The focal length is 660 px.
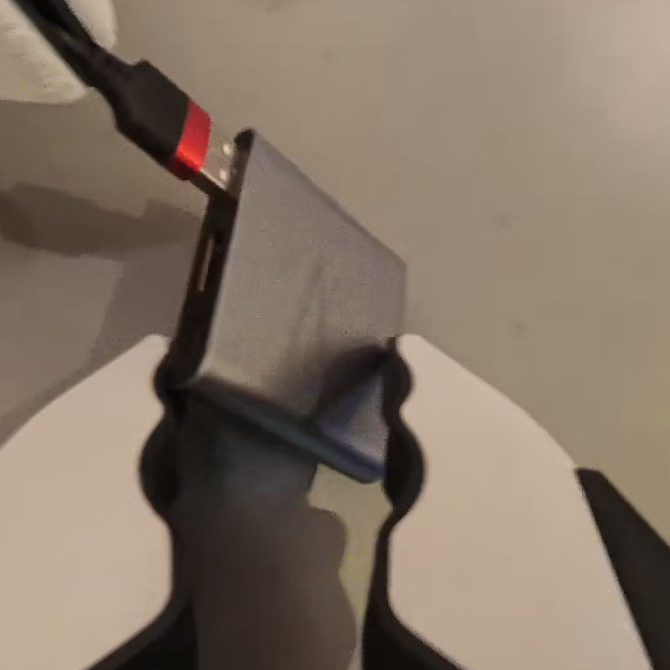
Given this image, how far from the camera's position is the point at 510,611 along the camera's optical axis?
71mm

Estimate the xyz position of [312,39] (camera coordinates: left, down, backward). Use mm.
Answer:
(7, -82, -195)

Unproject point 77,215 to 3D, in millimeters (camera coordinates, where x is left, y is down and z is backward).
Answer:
(60, -27, -152)

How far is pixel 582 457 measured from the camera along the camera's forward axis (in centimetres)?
18.6

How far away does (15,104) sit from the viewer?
0.508 feet

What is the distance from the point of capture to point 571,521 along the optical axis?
0.09 meters

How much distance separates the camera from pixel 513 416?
0.10m

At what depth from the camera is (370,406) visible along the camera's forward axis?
0.444 ft

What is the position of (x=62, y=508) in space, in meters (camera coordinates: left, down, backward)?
(0.035, 0.023, -0.081)

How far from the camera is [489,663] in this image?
0.07 metres

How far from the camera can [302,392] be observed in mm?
120

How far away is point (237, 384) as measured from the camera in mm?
111
